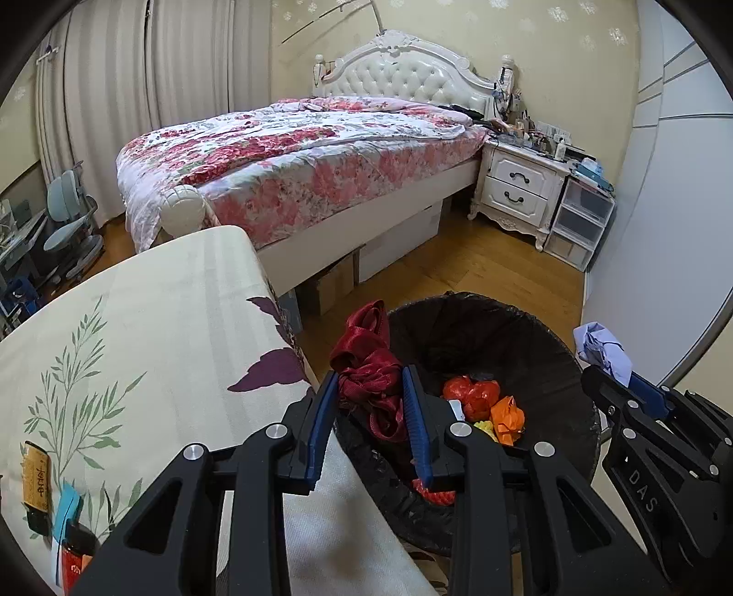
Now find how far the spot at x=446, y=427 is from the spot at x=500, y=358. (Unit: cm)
29.7 centimeters

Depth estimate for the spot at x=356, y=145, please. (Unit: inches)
29.0 inches

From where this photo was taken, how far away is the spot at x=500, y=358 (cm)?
33.3 centimeters

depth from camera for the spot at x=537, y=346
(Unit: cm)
29.2 centimeters

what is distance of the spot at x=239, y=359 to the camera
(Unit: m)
0.169 meters

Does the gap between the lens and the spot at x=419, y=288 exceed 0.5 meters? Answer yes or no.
yes

